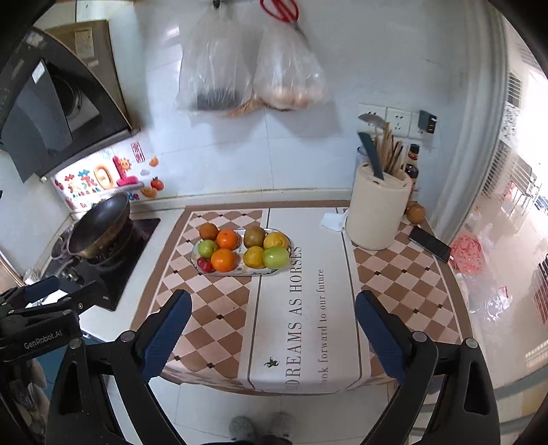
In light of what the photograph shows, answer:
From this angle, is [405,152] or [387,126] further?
[405,152]

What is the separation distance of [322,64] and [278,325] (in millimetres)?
647

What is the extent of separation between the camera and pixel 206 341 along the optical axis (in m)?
0.411

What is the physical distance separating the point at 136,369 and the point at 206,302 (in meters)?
0.465

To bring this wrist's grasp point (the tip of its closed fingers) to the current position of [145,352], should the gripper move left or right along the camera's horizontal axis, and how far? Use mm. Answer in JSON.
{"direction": "left", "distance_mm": 52}

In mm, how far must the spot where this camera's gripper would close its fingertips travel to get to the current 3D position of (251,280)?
404

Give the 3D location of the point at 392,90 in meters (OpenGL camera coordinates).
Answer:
(0.338, 0.401, -0.426)

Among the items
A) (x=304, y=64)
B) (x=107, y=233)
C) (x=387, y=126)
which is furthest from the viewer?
(x=107, y=233)

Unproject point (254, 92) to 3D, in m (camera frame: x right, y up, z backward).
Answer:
(-0.047, 0.352, -0.449)

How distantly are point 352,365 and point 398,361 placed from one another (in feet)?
1.224

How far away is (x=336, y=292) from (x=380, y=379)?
0.803 ft

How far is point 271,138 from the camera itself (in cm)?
58.6

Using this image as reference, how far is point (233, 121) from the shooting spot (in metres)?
0.547

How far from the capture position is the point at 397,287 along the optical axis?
17.93 inches

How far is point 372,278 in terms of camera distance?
486mm

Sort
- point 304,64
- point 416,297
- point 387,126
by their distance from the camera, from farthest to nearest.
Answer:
point 416,297 → point 387,126 → point 304,64

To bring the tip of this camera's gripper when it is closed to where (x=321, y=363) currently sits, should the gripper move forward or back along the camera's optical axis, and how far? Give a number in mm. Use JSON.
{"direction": "forward", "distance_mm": 229}

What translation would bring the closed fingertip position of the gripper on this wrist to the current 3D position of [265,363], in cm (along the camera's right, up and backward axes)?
(-1.6, -23.0, -24.1)

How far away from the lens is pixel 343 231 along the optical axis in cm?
60.9

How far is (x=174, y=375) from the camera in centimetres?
43.8

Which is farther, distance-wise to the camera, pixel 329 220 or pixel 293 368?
pixel 329 220

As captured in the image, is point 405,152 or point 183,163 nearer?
point 405,152

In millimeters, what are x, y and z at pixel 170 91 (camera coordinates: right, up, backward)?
(-301, 416, -468)

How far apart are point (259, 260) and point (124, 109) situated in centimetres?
65.1

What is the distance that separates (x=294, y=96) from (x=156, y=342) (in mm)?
490

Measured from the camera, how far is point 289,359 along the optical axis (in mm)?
372

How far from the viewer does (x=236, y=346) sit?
1.314 ft
